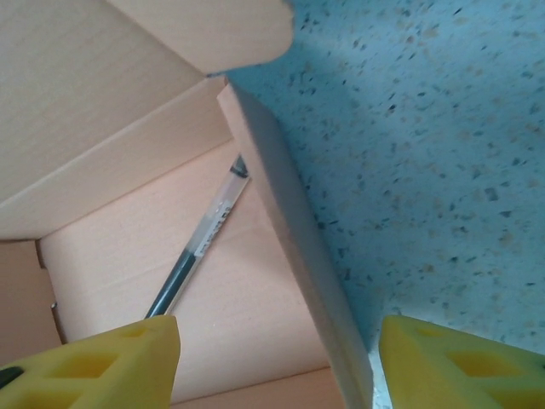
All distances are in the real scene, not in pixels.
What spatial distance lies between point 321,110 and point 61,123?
3.46 inches

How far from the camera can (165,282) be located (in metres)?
0.15

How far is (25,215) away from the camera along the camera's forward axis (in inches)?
5.73

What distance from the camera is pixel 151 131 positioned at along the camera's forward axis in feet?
0.38

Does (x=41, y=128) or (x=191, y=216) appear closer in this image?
(x=41, y=128)

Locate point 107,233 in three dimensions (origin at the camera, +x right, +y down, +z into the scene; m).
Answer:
(-0.082, 0.012, 0.164)

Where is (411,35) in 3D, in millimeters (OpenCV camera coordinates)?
(50, -62, 119)

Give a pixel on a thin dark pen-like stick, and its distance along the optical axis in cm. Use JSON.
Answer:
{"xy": [194, 251], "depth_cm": 14.8}

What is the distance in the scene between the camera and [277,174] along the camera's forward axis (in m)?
0.10

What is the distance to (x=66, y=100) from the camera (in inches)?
3.44

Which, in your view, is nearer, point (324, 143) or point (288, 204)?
point (288, 204)

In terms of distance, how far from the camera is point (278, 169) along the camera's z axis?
0.11 m

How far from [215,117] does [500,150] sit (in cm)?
9.8

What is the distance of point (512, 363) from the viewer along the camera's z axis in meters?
0.06

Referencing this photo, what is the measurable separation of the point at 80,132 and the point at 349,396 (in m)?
0.11

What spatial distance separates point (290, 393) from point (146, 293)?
79 millimetres

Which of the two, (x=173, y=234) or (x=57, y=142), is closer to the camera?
(x=57, y=142)

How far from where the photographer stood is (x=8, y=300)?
0.516 feet
